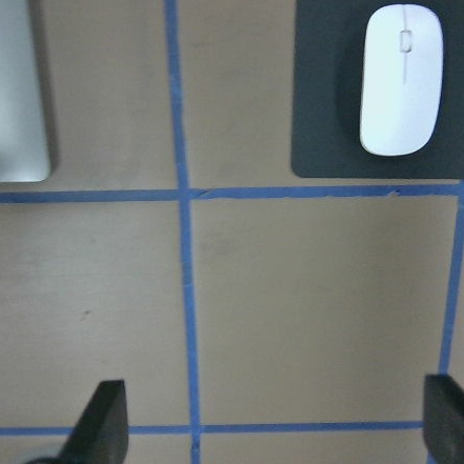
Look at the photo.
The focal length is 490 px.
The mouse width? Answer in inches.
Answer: The span of the mouse from edge to edge is 2.3 inches.
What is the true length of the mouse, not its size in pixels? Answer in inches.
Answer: The span of the mouse along its longest direction is 4.4 inches.
